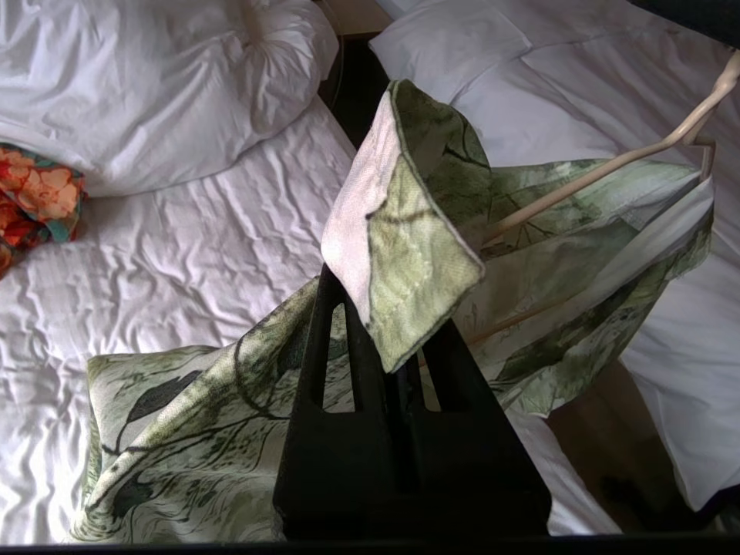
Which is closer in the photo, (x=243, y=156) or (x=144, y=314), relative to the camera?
(x=144, y=314)

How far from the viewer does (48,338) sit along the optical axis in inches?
28.40

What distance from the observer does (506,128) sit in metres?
1.49

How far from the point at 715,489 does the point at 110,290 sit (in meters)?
1.42

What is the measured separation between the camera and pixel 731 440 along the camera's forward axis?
1171 mm

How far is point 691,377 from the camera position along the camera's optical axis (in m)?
1.22

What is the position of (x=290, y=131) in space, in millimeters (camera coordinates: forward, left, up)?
(1133, 187, 338)

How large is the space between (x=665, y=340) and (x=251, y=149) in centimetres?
107.6

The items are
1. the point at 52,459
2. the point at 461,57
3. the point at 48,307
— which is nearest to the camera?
the point at 52,459

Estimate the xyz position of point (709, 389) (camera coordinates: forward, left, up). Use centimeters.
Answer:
(118.9, -77.1, -25.7)

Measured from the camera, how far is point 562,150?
1.39m

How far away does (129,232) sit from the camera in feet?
2.86

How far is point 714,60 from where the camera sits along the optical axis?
1878mm

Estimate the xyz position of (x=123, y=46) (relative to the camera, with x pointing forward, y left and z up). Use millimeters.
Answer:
(785, 409, 384)

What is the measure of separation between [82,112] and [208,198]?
26.6 centimetres

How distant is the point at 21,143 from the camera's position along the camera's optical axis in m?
0.78

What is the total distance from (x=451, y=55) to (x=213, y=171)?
34.81 inches

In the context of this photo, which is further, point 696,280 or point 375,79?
point 375,79

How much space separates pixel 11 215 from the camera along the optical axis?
734 millimetres

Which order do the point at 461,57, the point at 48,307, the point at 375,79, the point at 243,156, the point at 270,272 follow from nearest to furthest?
the point at 48,307 < the point at 270,272 < the point at 243,156 < the point at 461,57 < the point at 375,79

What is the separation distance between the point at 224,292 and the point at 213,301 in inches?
1.11

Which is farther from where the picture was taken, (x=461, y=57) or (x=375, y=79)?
(x=375, y=79)

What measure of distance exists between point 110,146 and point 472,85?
42.29 inches
